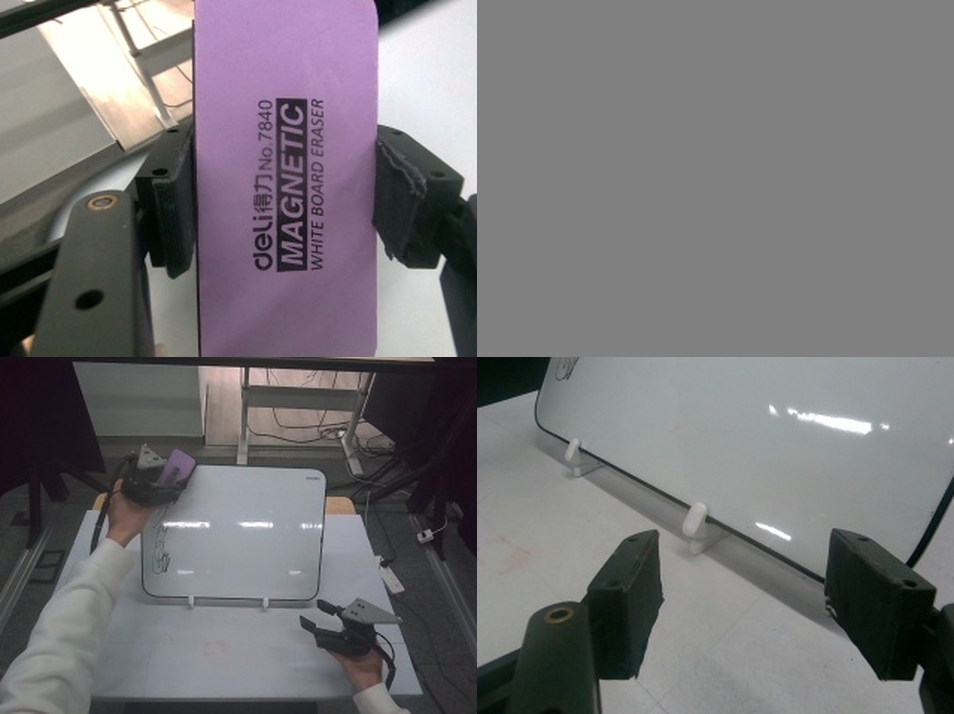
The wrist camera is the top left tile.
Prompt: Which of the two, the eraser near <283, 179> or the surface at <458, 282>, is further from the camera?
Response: The eraser near <283, 179>

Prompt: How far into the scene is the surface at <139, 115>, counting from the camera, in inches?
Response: Approx. 65in

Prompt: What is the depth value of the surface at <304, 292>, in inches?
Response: Approx. 4in

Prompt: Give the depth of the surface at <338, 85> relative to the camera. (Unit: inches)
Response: Approx. 4in

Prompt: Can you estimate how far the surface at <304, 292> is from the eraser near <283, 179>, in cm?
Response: Approx. 4cm

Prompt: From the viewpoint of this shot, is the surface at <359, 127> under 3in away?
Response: No

